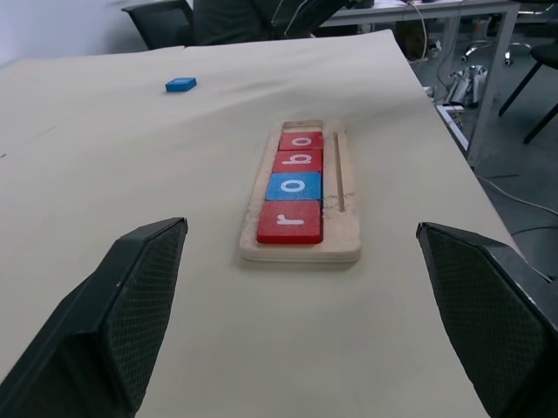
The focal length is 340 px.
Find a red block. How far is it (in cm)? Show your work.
Location: (288, 222)
Opposite edges: (259, 222), (321, 222)
Apparent span = 321 − 259 = 62 px
Real span ≈ 3.2 cm
Depth = focal length × real span ÷ apparent span = 340 × 3.2 ÷ 62 = 17.5 cm
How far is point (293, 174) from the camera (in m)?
0.218
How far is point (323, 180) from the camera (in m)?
0.214
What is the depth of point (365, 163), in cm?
24.2
